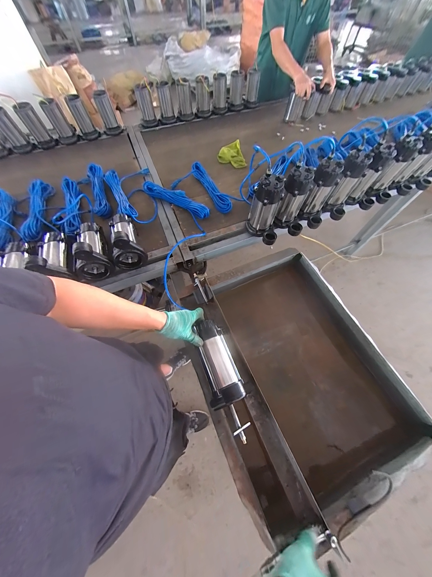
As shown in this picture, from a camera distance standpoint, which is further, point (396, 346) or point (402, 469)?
point (396, 346)

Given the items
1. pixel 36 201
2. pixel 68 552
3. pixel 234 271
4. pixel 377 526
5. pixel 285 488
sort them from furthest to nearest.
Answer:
pixel 377 526 > pixel 36 201 > pixel 234 271 > pixel 285 488 > pixel 68 552

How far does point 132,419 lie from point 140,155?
1.340 meters

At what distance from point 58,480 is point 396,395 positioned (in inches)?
33.63

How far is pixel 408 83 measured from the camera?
4.974 ft

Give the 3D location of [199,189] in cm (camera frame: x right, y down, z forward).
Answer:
(-8.9, -53.6, 102.4)

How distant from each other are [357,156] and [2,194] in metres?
1.652

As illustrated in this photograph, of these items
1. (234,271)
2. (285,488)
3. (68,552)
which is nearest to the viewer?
(68,552)

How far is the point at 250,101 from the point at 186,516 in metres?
2.705

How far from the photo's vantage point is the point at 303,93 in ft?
3.827

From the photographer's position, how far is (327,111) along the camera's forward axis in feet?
4.533

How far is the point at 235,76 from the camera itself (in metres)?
1.288

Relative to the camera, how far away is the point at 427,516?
40.75 inches

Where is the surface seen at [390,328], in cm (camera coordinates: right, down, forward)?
(133.0, 30.7, 142.4)

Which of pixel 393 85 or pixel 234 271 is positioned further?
pixel 393 85

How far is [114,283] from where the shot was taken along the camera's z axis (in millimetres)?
763

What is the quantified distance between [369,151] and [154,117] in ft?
4.253

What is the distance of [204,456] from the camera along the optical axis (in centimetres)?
114.2

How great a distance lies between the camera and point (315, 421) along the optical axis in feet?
2.106

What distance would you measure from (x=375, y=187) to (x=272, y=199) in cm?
69.3

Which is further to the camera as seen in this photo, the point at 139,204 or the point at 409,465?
the point at 139,204

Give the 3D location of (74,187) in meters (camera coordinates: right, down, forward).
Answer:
(-0.716, -0.511, 0.963)

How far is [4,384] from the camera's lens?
16.8cm
